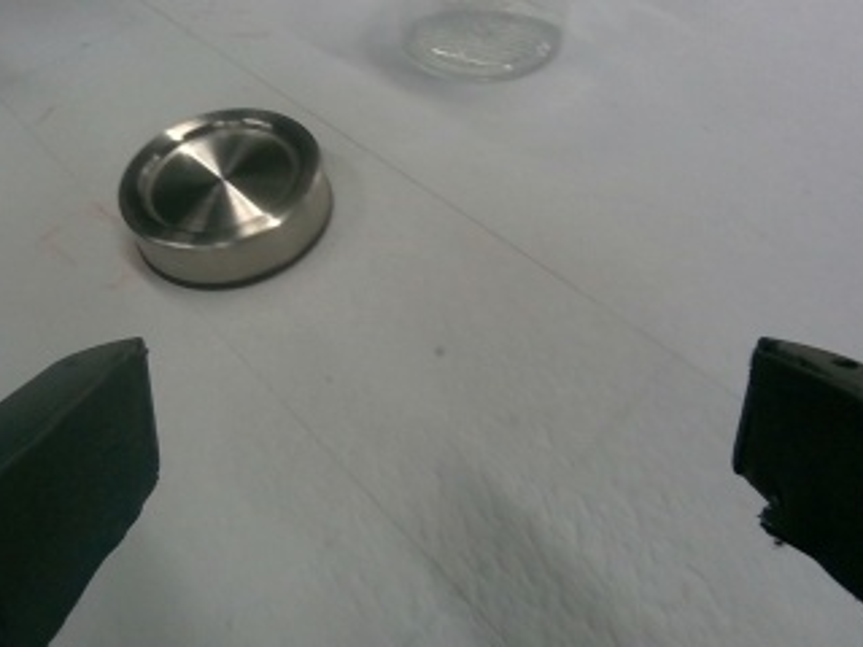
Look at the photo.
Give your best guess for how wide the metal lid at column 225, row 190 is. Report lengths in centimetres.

Around 6.5 cm across.

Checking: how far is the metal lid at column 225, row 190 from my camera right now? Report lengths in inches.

7.9 in.

